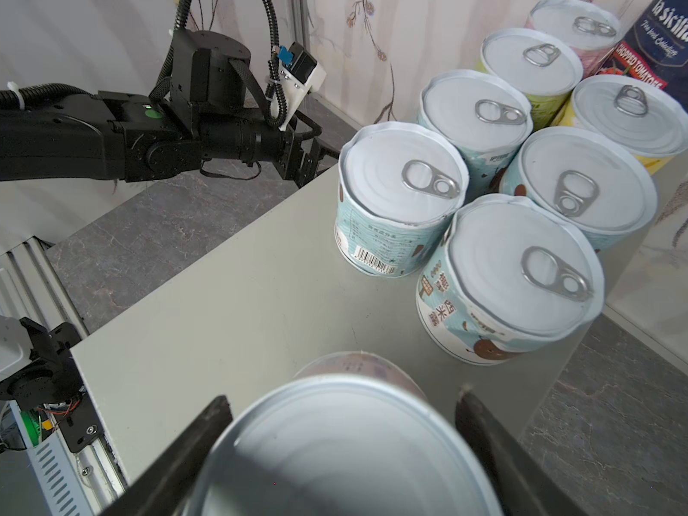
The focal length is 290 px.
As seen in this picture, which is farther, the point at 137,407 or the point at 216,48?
the point at 216,48

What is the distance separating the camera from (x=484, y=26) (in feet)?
1.51

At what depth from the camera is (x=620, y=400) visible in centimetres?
50.3

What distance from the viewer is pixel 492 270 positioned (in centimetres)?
14.1

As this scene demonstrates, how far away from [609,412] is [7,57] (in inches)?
42.81

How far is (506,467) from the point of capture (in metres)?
0.07

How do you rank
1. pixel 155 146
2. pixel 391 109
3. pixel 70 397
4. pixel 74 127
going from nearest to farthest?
pixel 74 127 → pixel 155 146 → pixel 70 397 → pixel 391 109

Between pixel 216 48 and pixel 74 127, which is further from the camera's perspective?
pixel 216 48

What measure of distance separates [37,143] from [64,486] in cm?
45.5

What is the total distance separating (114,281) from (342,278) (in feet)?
1.89

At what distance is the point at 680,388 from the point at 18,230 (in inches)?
49.61

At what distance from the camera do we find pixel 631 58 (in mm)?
213

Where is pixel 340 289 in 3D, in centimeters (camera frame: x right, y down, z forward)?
(-0.2, 1.9, 19.8)

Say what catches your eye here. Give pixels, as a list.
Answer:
- pale-lidded can (343,456)

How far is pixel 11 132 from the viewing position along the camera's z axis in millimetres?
226

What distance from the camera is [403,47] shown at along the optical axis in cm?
58.0

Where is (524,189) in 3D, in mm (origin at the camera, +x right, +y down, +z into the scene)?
(104, -37, 167)

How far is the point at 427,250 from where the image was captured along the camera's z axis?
182 millimetres
